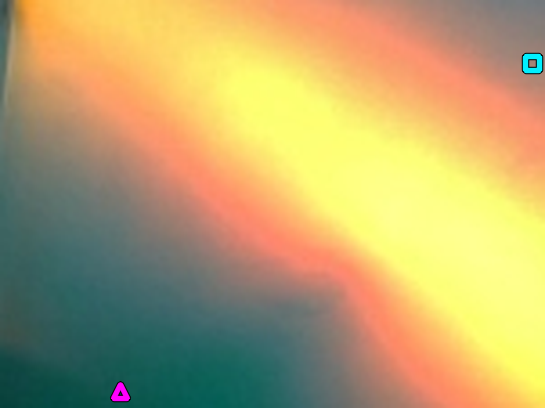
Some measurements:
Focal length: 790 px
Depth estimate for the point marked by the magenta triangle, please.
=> Approximately 9.1 cm.
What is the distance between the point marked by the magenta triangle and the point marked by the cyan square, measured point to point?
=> ~6.5 cm
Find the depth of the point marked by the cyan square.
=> 10.2 cm, roughly.
